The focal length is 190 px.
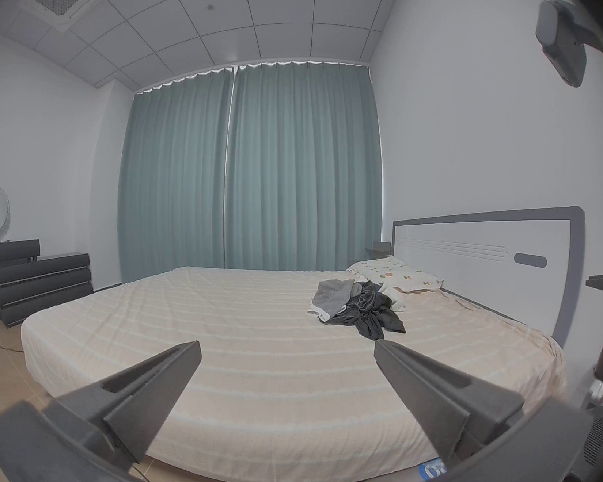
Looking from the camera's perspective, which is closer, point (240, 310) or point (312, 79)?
point (240, 310)

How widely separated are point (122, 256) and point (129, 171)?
3.858ft

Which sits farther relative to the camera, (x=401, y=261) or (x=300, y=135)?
(x=300, y=135)

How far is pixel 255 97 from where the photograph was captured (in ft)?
6.20

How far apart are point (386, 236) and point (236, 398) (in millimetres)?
1904

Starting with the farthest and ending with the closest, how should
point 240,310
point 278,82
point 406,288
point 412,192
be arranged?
1. point 278,82
2. point 412,192
3. point 406,288
4. point 240,310

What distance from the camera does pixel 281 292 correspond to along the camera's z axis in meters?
1.03

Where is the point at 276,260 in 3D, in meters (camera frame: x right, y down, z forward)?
(-0.261, 0.211, 1.993)

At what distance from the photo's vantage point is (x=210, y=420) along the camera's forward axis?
0.23 m

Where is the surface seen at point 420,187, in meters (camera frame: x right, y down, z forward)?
(0.890, -0.408, 1.284)

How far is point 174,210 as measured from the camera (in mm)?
1938

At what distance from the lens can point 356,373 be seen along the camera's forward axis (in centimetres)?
39.7

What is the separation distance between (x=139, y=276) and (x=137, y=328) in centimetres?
215.4

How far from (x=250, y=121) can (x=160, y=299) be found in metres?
2.01

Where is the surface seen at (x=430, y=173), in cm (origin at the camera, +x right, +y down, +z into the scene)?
(89.6, -47.0, 114.7)

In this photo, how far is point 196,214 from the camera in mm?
1950

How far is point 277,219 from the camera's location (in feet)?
6.47

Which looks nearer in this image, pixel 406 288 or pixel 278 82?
pixel 406 288

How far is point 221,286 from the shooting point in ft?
3.58

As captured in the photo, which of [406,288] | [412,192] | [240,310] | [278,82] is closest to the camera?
[240,310]

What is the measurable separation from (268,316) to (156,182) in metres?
2.28

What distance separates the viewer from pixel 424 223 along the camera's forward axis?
120.2cm

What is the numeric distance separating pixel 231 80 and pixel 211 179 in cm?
135.0
